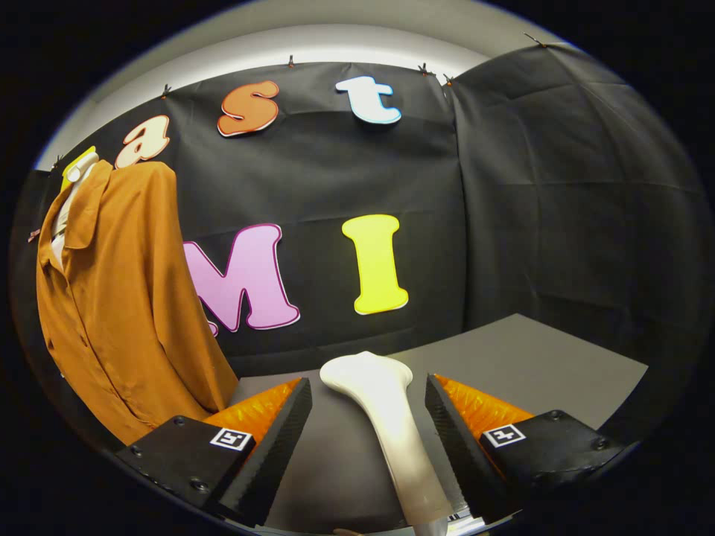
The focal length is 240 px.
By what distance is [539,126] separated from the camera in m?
0.49

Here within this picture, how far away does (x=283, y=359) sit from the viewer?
2.172 feet

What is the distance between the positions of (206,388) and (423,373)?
282 mm

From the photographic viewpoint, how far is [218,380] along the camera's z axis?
0.25m

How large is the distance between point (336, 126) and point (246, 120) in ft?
0.93

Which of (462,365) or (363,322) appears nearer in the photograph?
(462,365)

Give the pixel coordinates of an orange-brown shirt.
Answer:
(125, 298)

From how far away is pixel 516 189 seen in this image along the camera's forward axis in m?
0.66

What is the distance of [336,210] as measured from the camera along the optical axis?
0.68 meters

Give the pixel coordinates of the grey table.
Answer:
[542,364]

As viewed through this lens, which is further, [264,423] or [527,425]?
[264,423]

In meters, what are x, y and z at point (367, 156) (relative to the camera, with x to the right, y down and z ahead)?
(0.027, -0.397, 0.685)

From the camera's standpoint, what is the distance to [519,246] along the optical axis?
0.69 meters

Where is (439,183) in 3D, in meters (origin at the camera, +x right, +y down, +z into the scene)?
(0.280, -0.341, 0.772)

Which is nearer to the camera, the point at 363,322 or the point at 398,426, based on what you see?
the point at 398,426

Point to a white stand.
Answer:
(77,173)

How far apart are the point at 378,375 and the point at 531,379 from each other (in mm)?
191

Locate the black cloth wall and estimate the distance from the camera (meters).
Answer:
[556, 208], 0.539 meters

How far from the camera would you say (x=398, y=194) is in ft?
2.40

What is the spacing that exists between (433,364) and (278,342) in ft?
1.62

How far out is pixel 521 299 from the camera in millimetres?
704

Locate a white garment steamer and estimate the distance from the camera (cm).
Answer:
(385,417), 16.2 cm
